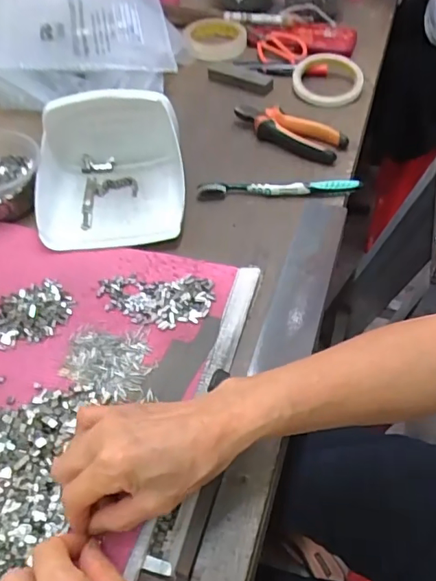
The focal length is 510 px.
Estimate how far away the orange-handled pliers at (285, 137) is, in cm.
64.0
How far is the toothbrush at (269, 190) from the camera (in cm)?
58.1
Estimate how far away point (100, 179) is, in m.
0.499
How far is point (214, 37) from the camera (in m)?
0.790
